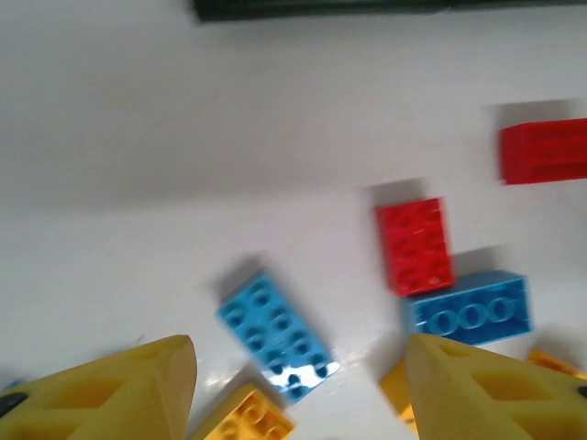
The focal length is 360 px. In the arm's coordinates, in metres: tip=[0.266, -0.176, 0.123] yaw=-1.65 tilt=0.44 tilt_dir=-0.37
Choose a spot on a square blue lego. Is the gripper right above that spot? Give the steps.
Square blue lego: pixel (296, 362)
Going straight down, the gripper lands at: (275, 285)
Offset right in the image ≈ 0.010 m
Offset up in the image ≈ -0.039 m
Image right, in the arm's axes = (cos(yaw), sin(yaw)) = (cos(-1.65), sin(-1.65)) = (-0.079, -0.997)
Image up, in the arm's axes = (-sin(yaw), cos(yaw)) = (0.997, -0.079)
Move = offset right × image right + offset up × image up = 0.010 × (-0.079, -0.997) + (-0.039) × (0.997, -0.079) = (-0.040, -0.007) m
Goal = tip + move = (0.266, -0.176) + (-0.040, -0.007) = (0.226, -0.183) m
Length of the move = √((-0.040)² + (-0.007)²) = 0.041 m
Lined up (within 0.02 m)? 0.041 ≥ 0.02, so no
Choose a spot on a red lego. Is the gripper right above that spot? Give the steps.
Red lego: pixel (418, 268)
Going straight down, the gripper lands at: (275, 285)
Offset right in the image ≈ 0.074 m
Offset up in the image ≈ 0.006 m
Image right, in the arm's axes = (cos(yaw), sin(yaw)) = (cos(-1.65), sin(-1.65)) = (-0.079, -0.997)
Image up, in the arm's axes = (-sin(yaw), cos(yaw)) = (0.997, -0.079)
Move = offset right × image right + offset up × image up = 0.074 × (-0.079, -0.997) + 0.006 × (0.997, -0.079) = (0.000, -0.074) m
Goal = tip + move = (0.266, -0.176) + (0.000, -0.074) = (0.266, -0.250) m
Length of the move = √(0.000² + (-0.074)²) = 0.074 m
Lined up (within 0.02 m)? 0.074 ≥ 0.02, so no
